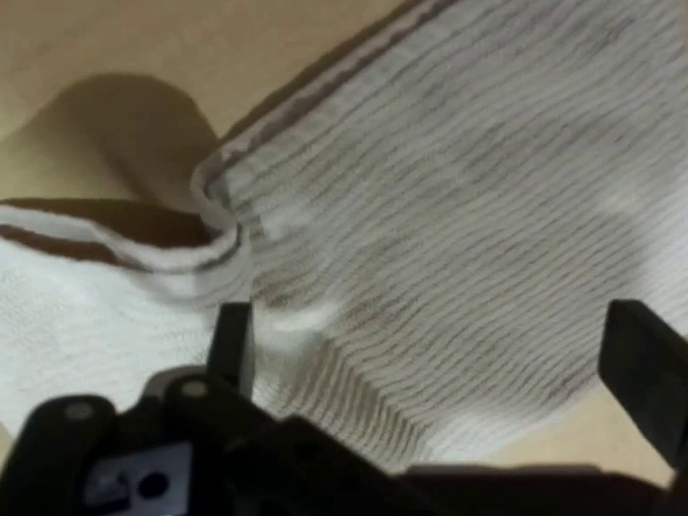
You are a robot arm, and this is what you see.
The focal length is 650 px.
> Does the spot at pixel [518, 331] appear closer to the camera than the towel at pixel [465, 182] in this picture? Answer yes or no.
No
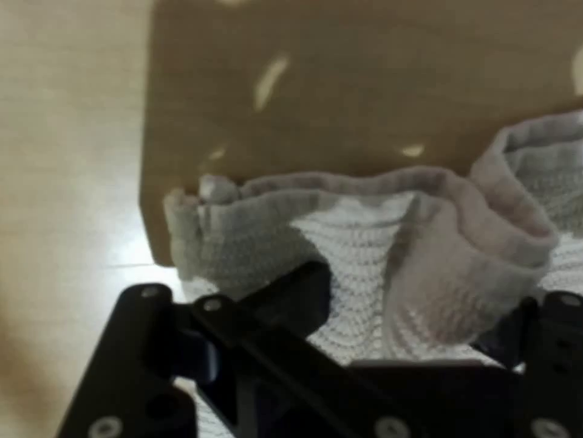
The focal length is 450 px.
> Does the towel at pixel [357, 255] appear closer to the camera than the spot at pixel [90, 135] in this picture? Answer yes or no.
No
